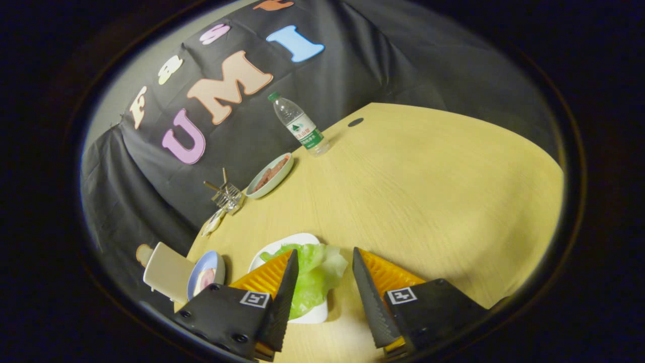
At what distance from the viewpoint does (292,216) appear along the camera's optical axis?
294 millimetres

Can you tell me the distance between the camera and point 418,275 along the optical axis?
0.103 metres

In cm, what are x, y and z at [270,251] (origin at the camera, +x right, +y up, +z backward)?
(-8.5, -11.1, -22.7)

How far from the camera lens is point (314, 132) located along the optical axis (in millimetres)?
412

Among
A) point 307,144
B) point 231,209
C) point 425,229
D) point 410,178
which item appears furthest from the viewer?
point 231,209

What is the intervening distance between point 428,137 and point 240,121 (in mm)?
760

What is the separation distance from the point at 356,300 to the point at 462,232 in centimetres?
11.7

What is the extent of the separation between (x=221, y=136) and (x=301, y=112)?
0.537 metres

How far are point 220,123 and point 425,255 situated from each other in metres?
0.898

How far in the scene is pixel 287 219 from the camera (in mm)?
294

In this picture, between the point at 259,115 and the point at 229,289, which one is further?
the point at 259,115

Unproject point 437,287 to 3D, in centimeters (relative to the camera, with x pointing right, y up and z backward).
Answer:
(6.2, -6.4, -6.0)

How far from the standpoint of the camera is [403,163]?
0.745 feet

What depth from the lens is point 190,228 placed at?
836mm

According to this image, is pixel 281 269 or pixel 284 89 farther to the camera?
pixel 284 89

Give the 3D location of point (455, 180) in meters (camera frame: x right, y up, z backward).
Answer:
(0.147, 0.010, -0.146)

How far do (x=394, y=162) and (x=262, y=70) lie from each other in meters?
0.743

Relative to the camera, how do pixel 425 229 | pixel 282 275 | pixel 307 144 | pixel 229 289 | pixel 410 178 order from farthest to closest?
pixel 307 144
pixel 410 178
pixel 425 229
pixel 282 275
pixel 229 289

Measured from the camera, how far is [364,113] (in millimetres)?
557

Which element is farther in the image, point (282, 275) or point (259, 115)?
point (259, 115)

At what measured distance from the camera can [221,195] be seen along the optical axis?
50.7 centimetres

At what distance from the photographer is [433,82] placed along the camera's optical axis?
1.585 feet

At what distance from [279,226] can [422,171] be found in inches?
10.11
